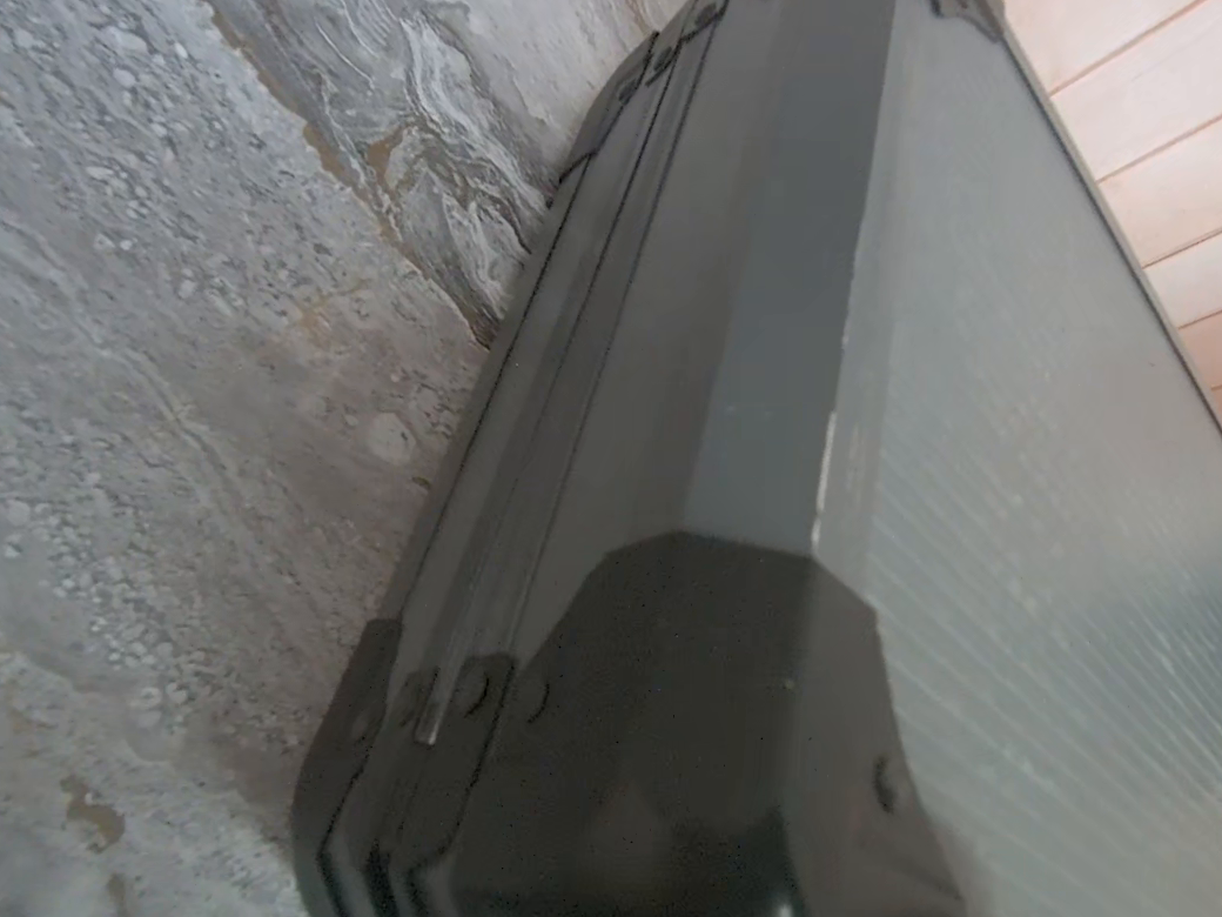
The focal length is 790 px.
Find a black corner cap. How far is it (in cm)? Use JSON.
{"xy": [693, 899], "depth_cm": 7.1}
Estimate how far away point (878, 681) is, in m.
0.09
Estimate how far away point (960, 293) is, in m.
0.13
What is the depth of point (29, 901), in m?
0.12
